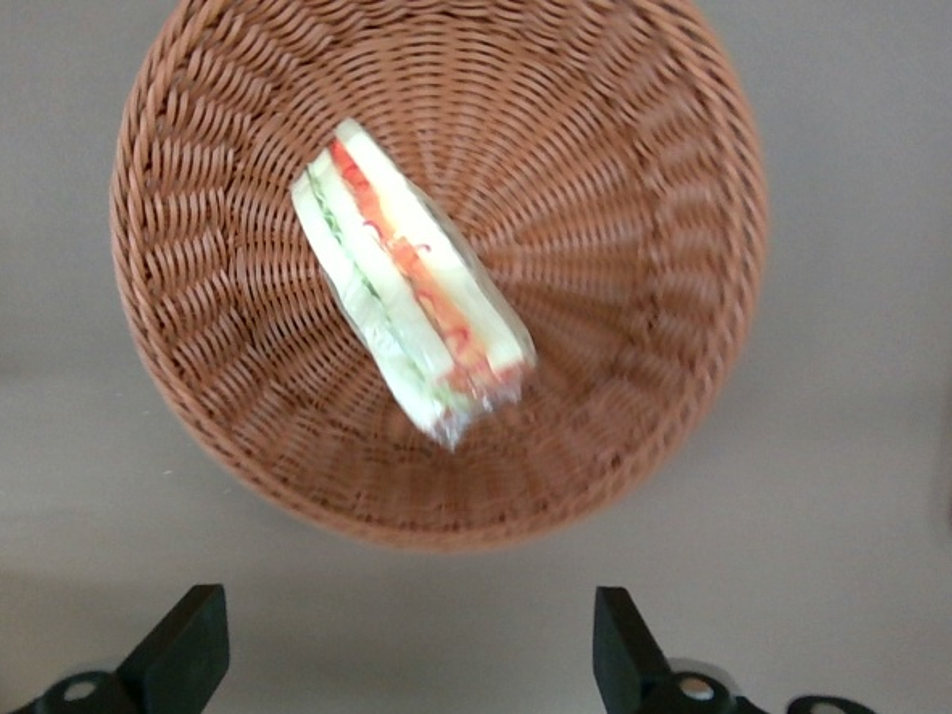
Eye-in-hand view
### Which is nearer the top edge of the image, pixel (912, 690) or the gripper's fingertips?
the gripper's fingertips

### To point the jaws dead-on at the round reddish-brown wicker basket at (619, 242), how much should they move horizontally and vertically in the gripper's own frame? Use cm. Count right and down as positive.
+9.4, -10.3

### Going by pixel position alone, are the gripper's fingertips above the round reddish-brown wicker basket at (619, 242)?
no

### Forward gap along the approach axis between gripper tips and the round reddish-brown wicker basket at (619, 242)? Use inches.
6.9

